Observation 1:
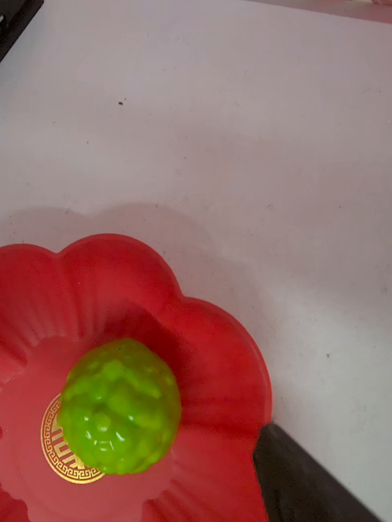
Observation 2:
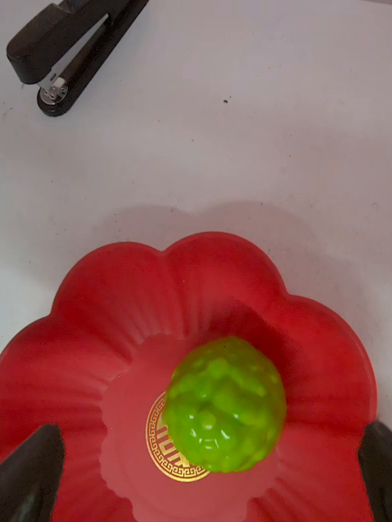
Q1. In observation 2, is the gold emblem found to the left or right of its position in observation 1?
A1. Right

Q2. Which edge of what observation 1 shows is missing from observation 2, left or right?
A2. Right

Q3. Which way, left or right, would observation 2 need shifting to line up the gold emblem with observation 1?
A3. Left

